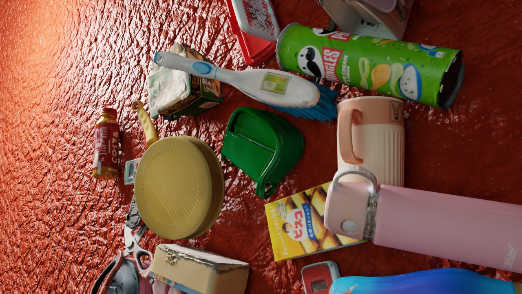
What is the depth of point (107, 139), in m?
0.89
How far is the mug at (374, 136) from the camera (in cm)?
45.6
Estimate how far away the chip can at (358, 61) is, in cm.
49.1
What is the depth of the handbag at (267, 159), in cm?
60.1
